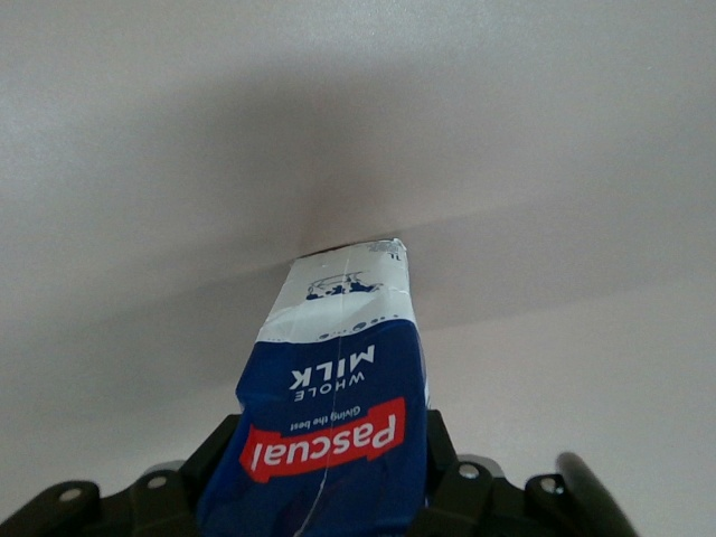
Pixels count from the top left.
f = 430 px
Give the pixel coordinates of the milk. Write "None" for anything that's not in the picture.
column 330, row 430
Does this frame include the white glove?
no
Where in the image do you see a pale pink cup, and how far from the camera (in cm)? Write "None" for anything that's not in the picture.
None
